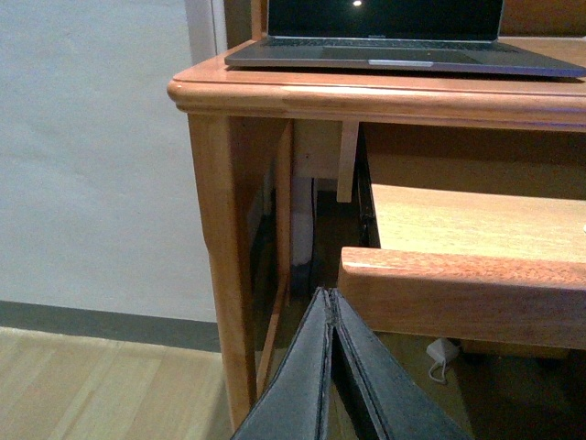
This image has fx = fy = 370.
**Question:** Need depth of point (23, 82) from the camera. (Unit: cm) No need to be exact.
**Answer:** 62 cm

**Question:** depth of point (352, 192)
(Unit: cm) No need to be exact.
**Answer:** 34 cm

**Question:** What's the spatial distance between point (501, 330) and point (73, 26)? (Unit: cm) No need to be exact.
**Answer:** 69 cm

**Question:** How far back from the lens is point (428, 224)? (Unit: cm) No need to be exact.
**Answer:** 26 cm

